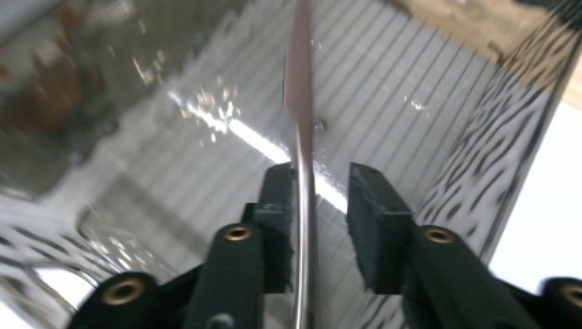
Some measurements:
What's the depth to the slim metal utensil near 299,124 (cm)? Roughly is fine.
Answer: approximately 18 cm
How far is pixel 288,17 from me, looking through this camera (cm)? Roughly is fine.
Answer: approximately 21 cm
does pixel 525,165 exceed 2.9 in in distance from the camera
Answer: yes
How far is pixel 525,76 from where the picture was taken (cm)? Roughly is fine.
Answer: approximately 15 cm
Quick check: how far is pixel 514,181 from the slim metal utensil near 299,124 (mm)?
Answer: approximately 111 mm
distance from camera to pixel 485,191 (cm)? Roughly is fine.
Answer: approximately 11 cm
